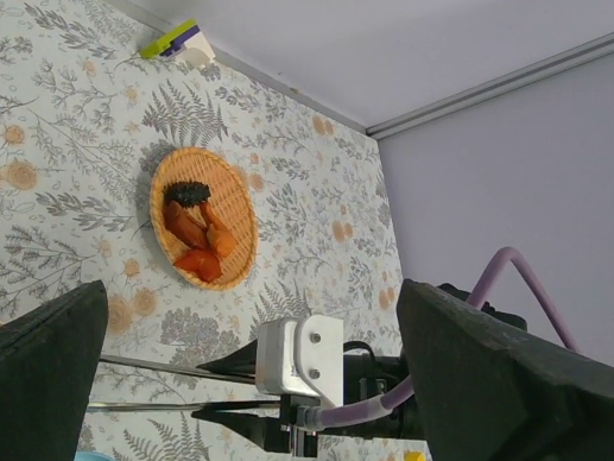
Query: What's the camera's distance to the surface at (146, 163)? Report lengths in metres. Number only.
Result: 0.580
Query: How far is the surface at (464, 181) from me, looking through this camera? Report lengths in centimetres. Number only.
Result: 108.2
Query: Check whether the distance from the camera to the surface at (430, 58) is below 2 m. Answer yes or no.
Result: Yes.
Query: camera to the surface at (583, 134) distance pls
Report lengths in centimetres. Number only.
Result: 96.7
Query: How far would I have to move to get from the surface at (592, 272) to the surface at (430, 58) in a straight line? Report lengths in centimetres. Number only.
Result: 47.1
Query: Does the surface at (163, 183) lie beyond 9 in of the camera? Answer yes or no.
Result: Yes.
